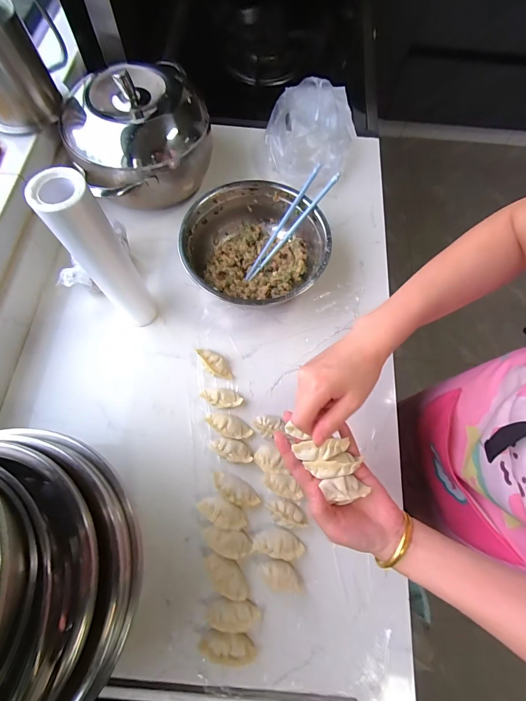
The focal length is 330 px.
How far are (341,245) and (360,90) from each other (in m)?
1.689

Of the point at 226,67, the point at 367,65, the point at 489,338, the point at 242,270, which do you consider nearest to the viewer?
the point at 242,270

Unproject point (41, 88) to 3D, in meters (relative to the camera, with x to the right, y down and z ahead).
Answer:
(-0.355, -0.420, 0.524)

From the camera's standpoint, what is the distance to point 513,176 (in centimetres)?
180.0

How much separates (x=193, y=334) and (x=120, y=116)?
345mm

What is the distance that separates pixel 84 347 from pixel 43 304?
93mm

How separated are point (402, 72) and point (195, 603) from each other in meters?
2.188

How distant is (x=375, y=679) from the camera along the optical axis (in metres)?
0.389

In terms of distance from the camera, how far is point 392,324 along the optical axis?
1.126 ft

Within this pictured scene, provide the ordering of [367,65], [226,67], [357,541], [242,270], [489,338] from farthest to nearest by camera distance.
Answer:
1. [367,65]
2. [489,338]
3. [226,67]
4. [242,270]
5. [357,541]

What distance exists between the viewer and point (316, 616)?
41.4cm

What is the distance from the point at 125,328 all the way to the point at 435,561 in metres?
0.511

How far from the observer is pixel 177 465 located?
0.476 meters

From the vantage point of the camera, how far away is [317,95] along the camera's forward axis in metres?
0.670

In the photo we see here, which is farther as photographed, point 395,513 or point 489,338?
point 489,338

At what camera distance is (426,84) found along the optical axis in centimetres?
163.5

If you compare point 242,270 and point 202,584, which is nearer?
point 202,584

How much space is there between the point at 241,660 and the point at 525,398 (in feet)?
1.533

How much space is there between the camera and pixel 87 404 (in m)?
0.490

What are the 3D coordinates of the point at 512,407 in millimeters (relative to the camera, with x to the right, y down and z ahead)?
(322, 74, 422)

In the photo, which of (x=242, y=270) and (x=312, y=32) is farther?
(x=312, y=32)

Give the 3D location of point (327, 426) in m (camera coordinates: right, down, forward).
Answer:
(0.063, 0.074, 0.317)

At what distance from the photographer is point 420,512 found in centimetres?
68.7
